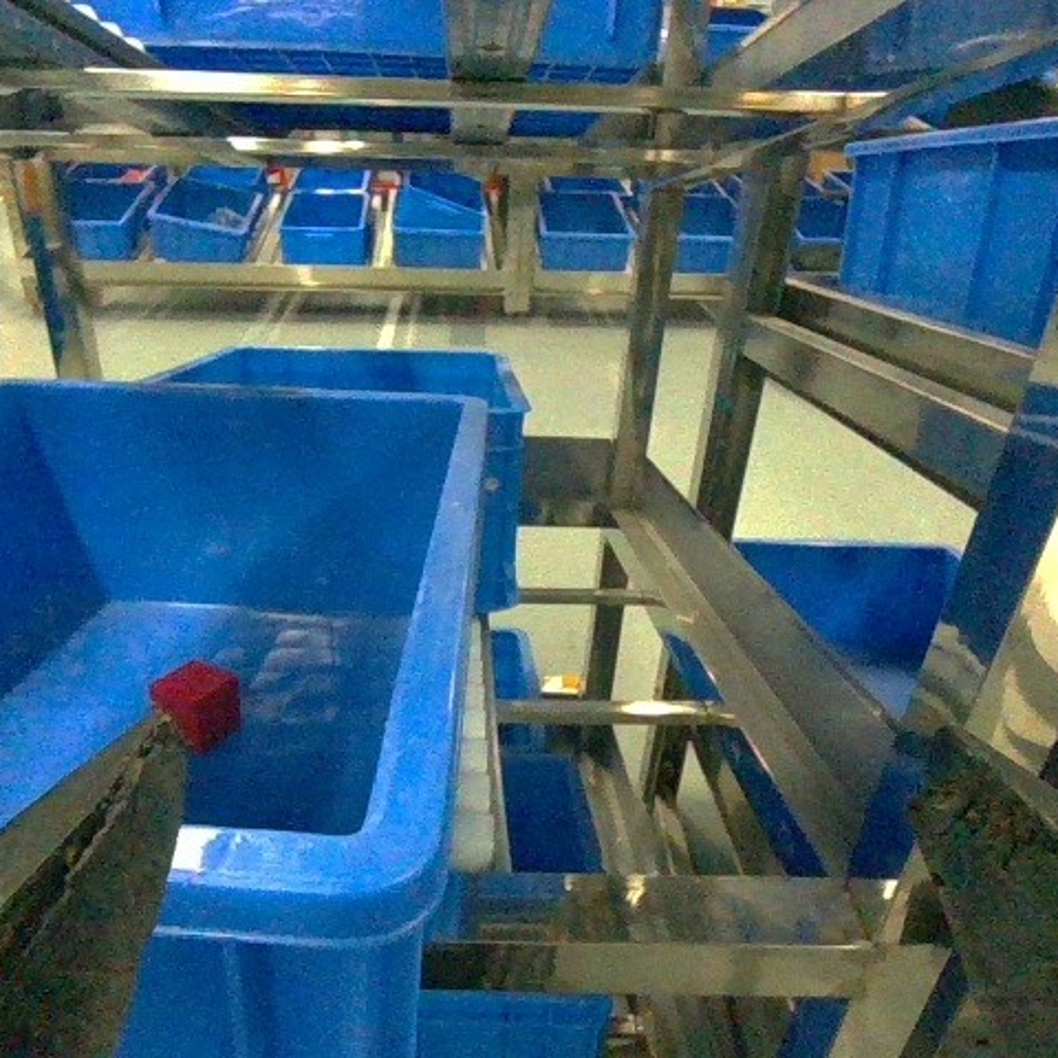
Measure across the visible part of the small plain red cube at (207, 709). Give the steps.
Real size ≈ 4.7 cm
Edge pixels: (181, 669), (226, 737)
Size in pixels = √((226 − 181)² + (737 − 669)²) = 82 px
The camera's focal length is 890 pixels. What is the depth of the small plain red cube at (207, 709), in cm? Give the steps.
Distance = focal length × real size ÷ size in pixels = 890 × 4.7 ÷ 82 = 51.0 cm
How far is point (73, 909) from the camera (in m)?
0.073
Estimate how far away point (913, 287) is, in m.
0.891
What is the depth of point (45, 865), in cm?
7.3
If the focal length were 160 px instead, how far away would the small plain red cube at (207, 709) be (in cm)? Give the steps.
Distance = focal length × real size ÷ size in pixels = 160 × 4.7 ÷ 82 = 9.2 cm
